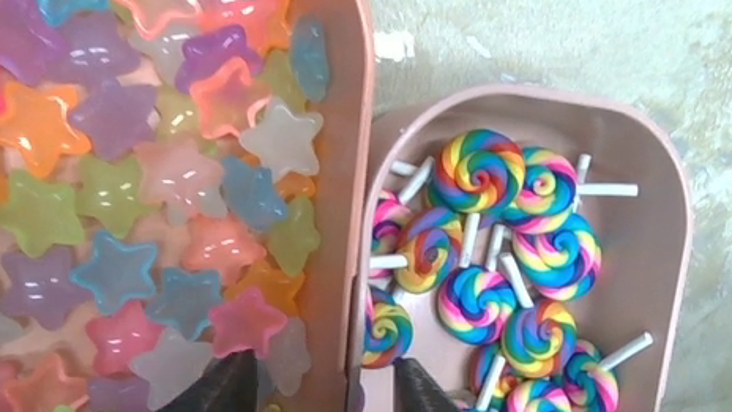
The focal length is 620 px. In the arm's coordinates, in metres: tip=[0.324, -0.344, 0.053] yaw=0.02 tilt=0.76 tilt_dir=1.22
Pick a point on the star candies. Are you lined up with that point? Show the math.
Star candies: at (79, 185)
Where the gripper would land if lowered vertically: (321, 368)
Gap right in the picture ≈ -0.053 m
Gap up in the picture ≈ 0.044 m
Picture right, in the arm's axes = (cos(yaw), sin(yaw)) = (cos(0.02), sin(0.02)) = (1.000, 0.020)
Picture up, in the arm's axes = (-sin(yaw), cos(yaw)) = (-0.020, 1.000)
Move = gap right × picture right + gap up × picture up = -0.053 × (1.000, 0.020) + 0.044 × (-0.020, 1.000) = (-0.054, 0.043) m
Target = tip + move = (0.324, -0.344) + (-0.054, 0.043) = (0.270, -0.301) m
Distance to move = √((-0.054)² + 0.043²) = 0.069 m
Lined up (within 0.02 m)? 0.069 ≥ 0.02, so no
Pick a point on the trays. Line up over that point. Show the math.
Trays: at (349, 123)
Where the gripper would land if lowered vertically: (321, 368)
Gap right in the picture ≈ 0.006 m
Gap up in the picture ≈ 0.058 m
Picture right, in the arm's axes = (cos(yaw), sin(yaw)) = (cos(0.02), sin(0.02)) = (1.000, 0.020)
Picture up, in the arm's axes = (-sin(yaw), cos(yaw)) = (-0.020, 1.000)
Move = gap right × picture right + gap up × picture up = 0.006 × (1.000, 0.020) + 0.058 × (-0.020, 1.000) = (0.005, 0.058) m
Target = tip + move = (0.324, -0.344) + (0.005, 0.058) = (0.329, -0.286) m
Distance to move = √(0.005² + 0.058²) = 0.058 m
Lined up to begin with (within 0.02 m)? 0.058 ≥ 0.02, so no
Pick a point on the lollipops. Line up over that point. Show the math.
Lollipops: at (562, 259)
Where the gripper would land if lowered vertically: (321, 368)
Gap right in the picture ≈ 0.083 m
Gap up in the picture ≈ 0.021 m
Picture right, in the arm's axes = (cos(yaw), sin(yaw)) = (cos(0.02), sin(0.02)) = (1.000, 0.020)
Picture up, in the arm's axes = (-sin(yaw), cos(yaw)) = (-0.020, 1.000)
Move = gap right × picture right + gap up × picture up = 0.083 × (1.000, 0.020) + 0.021 × (-0.020, 1.000) = (0.083, 0.023) m
Target = tip + move = (0.324, -0.344) + (0.083, 0.023) = (0.407, -0.321) m
Distance to move = √(0.083² + 0.023²) = 0.086 m
Lined up to begin with (within 0.02 m)? 0.086 ≥ 0.02, so no
